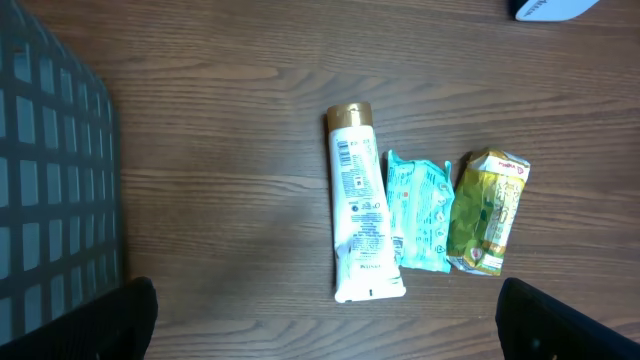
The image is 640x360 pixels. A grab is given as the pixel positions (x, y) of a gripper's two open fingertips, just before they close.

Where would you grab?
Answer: [[321, 187], [387, 192]]

